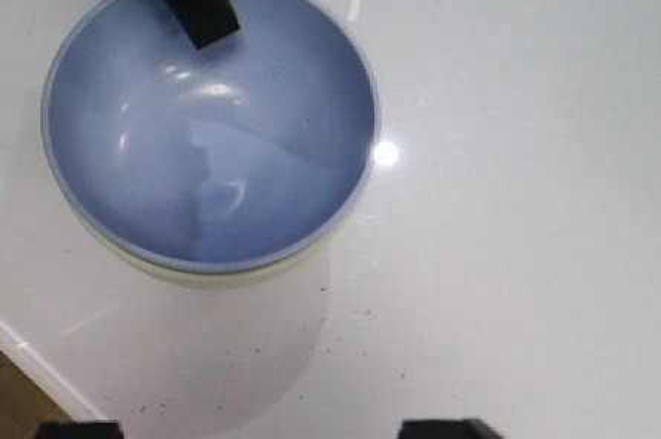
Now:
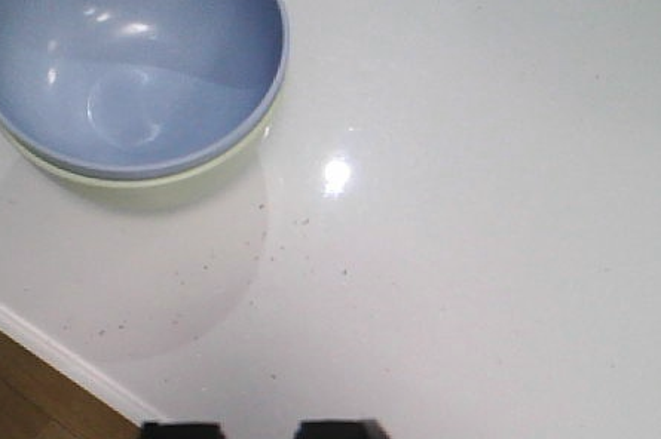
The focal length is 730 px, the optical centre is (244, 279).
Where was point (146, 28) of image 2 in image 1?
[228, 91]
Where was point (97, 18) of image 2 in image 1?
[177, 75]
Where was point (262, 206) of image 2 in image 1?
[323, 291]
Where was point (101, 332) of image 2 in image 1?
[144, 408]
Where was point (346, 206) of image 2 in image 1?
[412, 303]
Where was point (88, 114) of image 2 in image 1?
[156, 173]
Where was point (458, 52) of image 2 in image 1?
[551, 143]
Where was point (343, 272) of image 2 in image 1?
[401, 375]
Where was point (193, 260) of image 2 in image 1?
[246, 341]
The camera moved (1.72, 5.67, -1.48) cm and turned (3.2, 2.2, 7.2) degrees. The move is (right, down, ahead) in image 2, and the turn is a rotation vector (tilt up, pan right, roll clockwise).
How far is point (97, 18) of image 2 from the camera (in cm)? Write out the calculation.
Match in image 1: (177, 75)
Lens distortion: small
Corrected for the turn = (177, 75) rotated by (-3.2, -2.2, -7.2) degrees = (127, 129)
Parallax in y = 129 - 18 = 111 px
Pixels from centre = 129 - 279 = -150 px
Depth = (focal length * move down - pixels from centre * move ahead) / parallax = (730 * 5.67 - (-150) * (-1.48)) / 111 = (4139.1 - 222) / 111 = 3917.1 / 111 = 35.3 cm
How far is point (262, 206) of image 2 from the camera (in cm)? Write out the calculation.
Match in image 1: (323, 291)
Lens distortion: small
Corrected for the turn = (323, 291) rotated by (-3.2, -2.2, -7.2) degrees = (298, 323)
Parallax in y = 323 - 206 = 117 px
Pixels from centre = 323 - 279 = 44 px
Depth = (focal length * move down - pixels from centre * move ahead) / parallax = (730 * 5.67 - 44 * (-1.48)) / 117 = (4139.1 - (-65.12)) / 117 = 4204.22 / 117 = 35.9 cm
